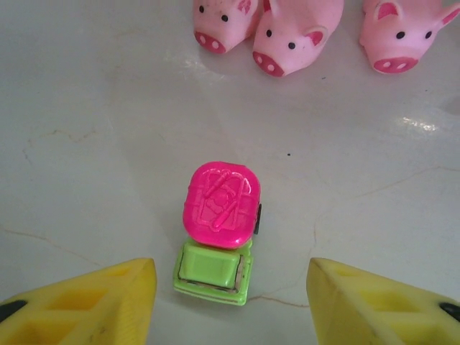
1. Tell me if the pink-topped car located at x=221, y=215 would slide into a 0.04 meters opening without touching the sides. Yes or no?
Yes
2. The pink-topped car located at x=221, y=215 vs the small pink plastic pig-shaped toy located at x=224, y=23, which is nearer the lens?
The pink-topped car
